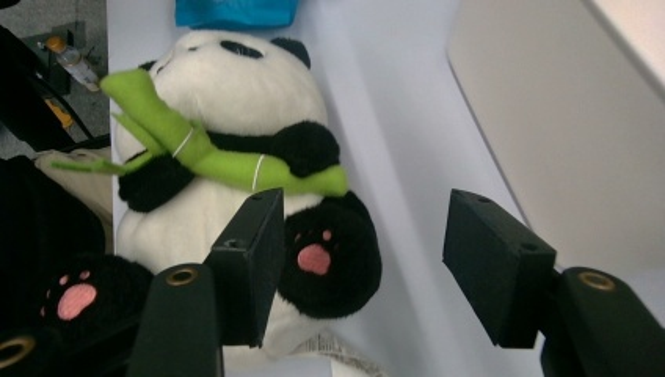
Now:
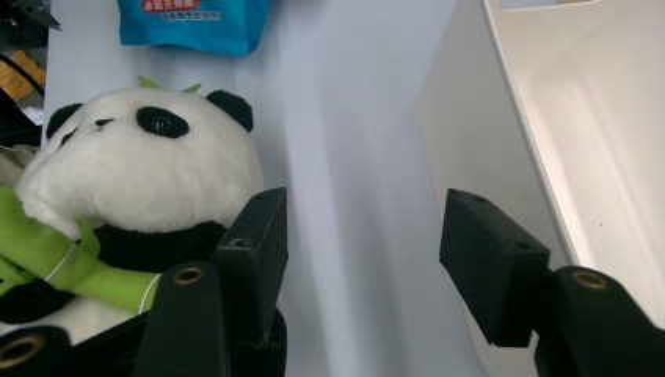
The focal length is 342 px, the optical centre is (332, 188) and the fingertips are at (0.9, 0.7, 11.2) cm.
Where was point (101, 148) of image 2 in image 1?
[201, 59]
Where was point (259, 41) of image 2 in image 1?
[296, 14]
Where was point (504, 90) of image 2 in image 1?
out of view
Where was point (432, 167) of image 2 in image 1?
[475, 110]
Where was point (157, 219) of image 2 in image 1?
[251, 120]
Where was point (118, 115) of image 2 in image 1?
[206, 42]
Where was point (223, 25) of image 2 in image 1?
[265, 0]
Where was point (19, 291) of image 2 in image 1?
[154, 164]
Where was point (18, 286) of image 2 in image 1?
[154, 158]
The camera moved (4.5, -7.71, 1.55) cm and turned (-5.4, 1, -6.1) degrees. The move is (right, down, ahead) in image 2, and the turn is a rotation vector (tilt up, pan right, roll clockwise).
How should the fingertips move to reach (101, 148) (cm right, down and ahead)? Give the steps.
Match in image 1: (201, 59)
Lens distortion: small
Without the rotation = (201, 59) rotated by (5.4, -1, 6.1) degrees = (205, 5)
Shift in y = 5 − 148 = -143 px
Pixels from centre = 5 − 188 = -183 px
Depth = (focal length × move down − pixels from centre × move ahead) ÷ shift = (342 × (-7.71) − (-183) × 1.55) ÷ (-143) = (-2636.82 − (-283.65)) ÷ (-143) = -2353.17 ÷ (-143) = 16.5 cm
Right of the camera ≈ -11.3 cm
Down from the camera ≈ -2.0 cm
Offset = (right, down, depth) − fingertips = (-11.3, -2.0, 16.5) − (0.9, 0.7, 11.2) = (-12.2, -2.7, 5.3) cm
Between the fingers? no
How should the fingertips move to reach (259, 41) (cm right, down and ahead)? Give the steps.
Match in image 1: (296, 14)
Lens distortion: small
Without the rotation = (296, 14) rotated by (5.4, -1, 6.1) degrees = (309, -32)
Shift in y = -32 − 41 = -73 px
Pixels from centre = -32 − 188 = -220 px
Depth = (focal length × move down − pixels from centre × move ahead) ÷ shift = (342 × (-7.71) − (-220) × 1.55) ÷ (-73) = (-2636.82 − (-341)) ÷ (-73) = -2295.82 ÷ (-73) = 31.4 cm
Right of the camera = (x − centre x) × depth ÷ focal length = (259 − 332) × 31.4 ÷ 342 = -6.7 cm
Down from the camera = (y − centre y) × depth ÷ focal length = (41 − 188) × 31.4 ÷ 342 = -13.5 cm
Offset = (right, down, depth) − fingertips = (-6.7, -13.5, 31.4) − (0.9, 0.7, 11.2) = (-7.6, -14.2, 20.2) cm
Between the fingers? no
